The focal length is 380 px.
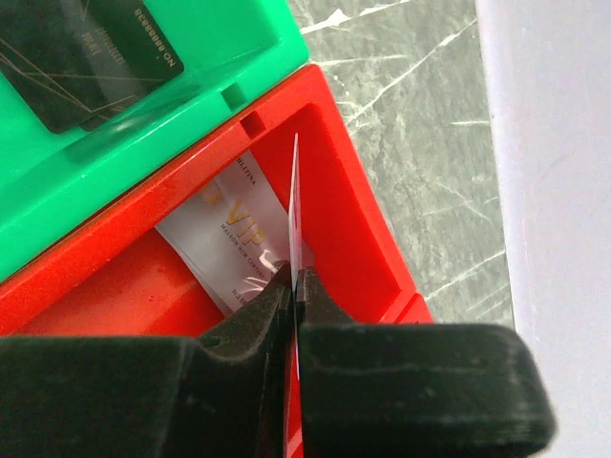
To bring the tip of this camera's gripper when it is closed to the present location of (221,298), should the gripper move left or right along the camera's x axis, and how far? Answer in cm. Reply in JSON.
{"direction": "left", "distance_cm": 4.2}

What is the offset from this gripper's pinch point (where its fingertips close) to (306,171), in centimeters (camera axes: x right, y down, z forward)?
(0.1, -4.1, 1.4)

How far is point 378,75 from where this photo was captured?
0.853 ft

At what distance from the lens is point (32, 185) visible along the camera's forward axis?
109 mm

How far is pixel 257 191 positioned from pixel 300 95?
0.073m

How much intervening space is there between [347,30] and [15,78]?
7.06 inches

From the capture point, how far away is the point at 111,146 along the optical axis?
0.102m

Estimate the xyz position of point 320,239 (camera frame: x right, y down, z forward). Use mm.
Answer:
(4, 7, 200)

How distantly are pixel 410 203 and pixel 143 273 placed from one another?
0.681 ft

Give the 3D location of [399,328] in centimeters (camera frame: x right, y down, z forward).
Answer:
(0.8, 0.9, 3.4)

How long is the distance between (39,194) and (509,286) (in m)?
0.471

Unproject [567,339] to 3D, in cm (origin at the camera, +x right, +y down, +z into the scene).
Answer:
(30.8, 13.7, 44.9)

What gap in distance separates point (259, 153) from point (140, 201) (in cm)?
8.6

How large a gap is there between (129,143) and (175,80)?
86 millimetres

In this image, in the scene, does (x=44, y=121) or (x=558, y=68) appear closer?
(x=44, y=121)

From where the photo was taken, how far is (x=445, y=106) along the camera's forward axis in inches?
12.36

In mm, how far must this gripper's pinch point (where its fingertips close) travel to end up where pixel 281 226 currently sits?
57

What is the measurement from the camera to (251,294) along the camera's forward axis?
0.196 metres

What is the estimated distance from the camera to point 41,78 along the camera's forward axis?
141mm

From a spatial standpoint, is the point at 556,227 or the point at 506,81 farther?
the point at 556,227

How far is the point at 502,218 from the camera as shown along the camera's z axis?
0.409 m

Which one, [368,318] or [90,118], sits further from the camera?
[368,318]

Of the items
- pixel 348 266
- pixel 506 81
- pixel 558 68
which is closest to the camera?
pixel 348 266

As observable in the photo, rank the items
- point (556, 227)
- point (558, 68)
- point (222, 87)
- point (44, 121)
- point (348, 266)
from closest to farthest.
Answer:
point (222, 87) → point (44, 121) → point (348, 266) → point (558, 68) → point (556, 227)

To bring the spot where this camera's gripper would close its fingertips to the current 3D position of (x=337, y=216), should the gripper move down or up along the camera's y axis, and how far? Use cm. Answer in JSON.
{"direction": "up", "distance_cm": 2.2}

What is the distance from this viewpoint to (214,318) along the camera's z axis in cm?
20.1

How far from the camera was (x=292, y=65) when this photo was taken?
125mm
